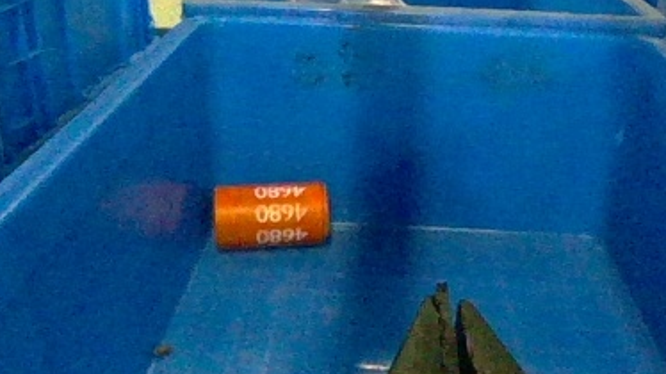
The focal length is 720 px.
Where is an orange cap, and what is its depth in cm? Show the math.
Position in the image: (273, 212)
Edge pixels: (214, 218), (330, 214)
Size in the image = √((330 − 214)² + (218 − 214)²) = 116 px
Real size ≈ 8.0 cm
Distance from the camera = focal length × real size ÷ size in the image = 720 × 8.0 ÷ 116 = 49.7 cm
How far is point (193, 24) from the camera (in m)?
0.48
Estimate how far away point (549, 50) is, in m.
0.49
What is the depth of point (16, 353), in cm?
24.7
